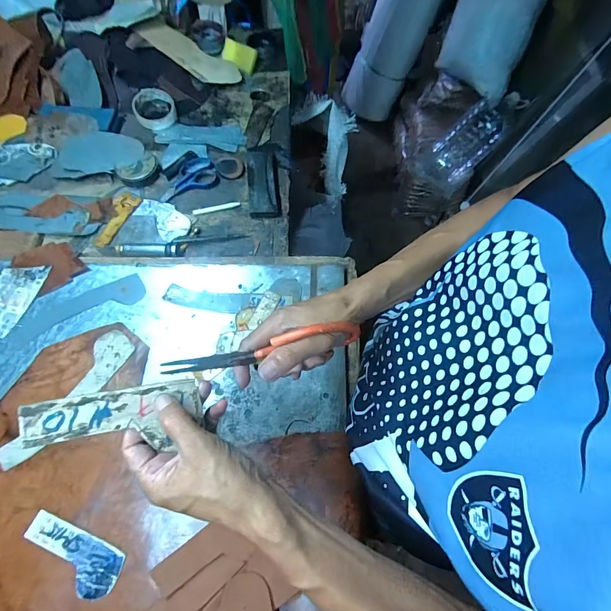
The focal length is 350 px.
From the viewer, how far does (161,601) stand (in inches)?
15.38

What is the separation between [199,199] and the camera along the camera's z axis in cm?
65.5

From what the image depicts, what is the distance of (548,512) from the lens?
0.593ft

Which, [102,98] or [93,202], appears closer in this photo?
[93,202]

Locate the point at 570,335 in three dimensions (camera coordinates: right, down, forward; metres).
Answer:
(0.146, 0.016, 0.195)

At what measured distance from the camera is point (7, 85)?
77.8 centimetres

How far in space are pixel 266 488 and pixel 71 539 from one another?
1.044 feet

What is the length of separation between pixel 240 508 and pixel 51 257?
1.733 feet

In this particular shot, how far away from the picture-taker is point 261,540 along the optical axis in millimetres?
250

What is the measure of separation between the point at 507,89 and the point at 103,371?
73.02 inches

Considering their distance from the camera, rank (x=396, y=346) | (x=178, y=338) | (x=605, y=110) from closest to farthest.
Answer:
(x=396, y=346) < (x=178, y=338) < (x=605, y=110)

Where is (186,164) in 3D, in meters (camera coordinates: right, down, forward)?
(-0.231, -0.274, 0.686)

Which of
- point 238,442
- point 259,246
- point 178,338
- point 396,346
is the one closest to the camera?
point 396,346

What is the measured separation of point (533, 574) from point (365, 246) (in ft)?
5.215

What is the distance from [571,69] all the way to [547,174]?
64.43 inches

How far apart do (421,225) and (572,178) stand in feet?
5.288

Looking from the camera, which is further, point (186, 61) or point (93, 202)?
point (186, 61)

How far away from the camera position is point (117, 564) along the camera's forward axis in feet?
1.336

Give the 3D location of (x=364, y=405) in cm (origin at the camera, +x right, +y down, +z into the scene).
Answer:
(6.7, 11.4, 40.0)

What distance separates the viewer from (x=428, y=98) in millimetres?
1647

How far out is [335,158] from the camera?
1.001 m

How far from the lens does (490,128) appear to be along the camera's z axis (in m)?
1.454

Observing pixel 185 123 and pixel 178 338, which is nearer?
pixel 178 338
